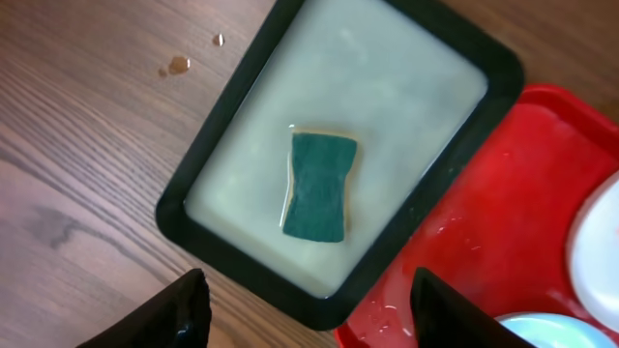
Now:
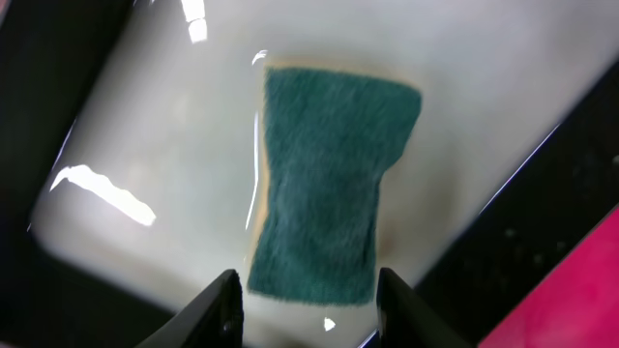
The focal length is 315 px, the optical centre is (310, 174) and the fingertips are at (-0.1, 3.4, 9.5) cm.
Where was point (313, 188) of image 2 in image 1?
[312, 183]
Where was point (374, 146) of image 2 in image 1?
[338, 165]
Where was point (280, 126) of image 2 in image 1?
[298, 157]
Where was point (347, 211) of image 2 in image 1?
[327, 193]
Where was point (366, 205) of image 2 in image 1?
[336, 191]
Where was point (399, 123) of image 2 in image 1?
[348, 155]
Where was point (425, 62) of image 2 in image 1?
[365, 128]
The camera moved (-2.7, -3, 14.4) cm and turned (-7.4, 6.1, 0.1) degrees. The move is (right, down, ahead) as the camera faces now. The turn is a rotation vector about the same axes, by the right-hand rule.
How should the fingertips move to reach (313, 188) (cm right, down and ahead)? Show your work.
Match in image 1: (312, 183)
Lens distortion: small
With the camera's turn undone = (312, 183) rotated by (7.4, -6.1, -0.1) degrees = (278, 142)
Parallax in y = 142 - 188 = -46 px
Pixels from centre = 142 - 174 = -32 px
Depth = (focal length * move down - pixels from centre * move ahead) / parallax = (315 * (-3) - (-32) * 14.4) / (-46) = (-945 - (-460.8)) / (-46) = -484.2 / (-46) = 10.5 cm
Right of the camera = (x - centre x) * depth / focal length = (313 - 310) * 10.5 / 315 = 0.1 cm
Down from the camera = (y - centre y) * depth / focal length = (188 - 174) * 10.5 / 315 = 0.5 cm
Offset = (right, down, depth) - fingertips = (0.1, 0.5, 10.5) - (-0.1, 3.4, 9.5) = (0.2, -2.9, 1.0) cm
Between the fingers? no
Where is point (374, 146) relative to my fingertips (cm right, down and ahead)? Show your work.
Match in image 1: (338, 165)
Lens distortion: small
With the camera's turn undone = (338, 165) rotated by (7.4, -6.1, -0.1) degrees = (304, 124)
Parallax in x = 304 - 374 = -70 px
Pixels from centre = 304 - 310 = -6 px
Depth = (focal length * move right - pixels from centre * move ahead) / parallax = (315 * (-2.7) - (-6) * 14.4) / (-70) = (-850.5 - (-86.4)) / (-70) = -764.1 / (-70) = 10.9 cm
Right of the camera = (x - centre x) * depth / focal length = (374 - 310) * 10.9 / 315 = 2.2 cm
Down from the camera = (y - centre y) * depth / focal length = (146 - 174) * 10.9 / 315 = -1.0 cm
Offset = (right, down, depth) - fingertips = (2.2, -1.0, 10.9) - (-0.1, 3.4, 9.5) = (2.3, -4.4, 1.4) cm
Between the fingers? no
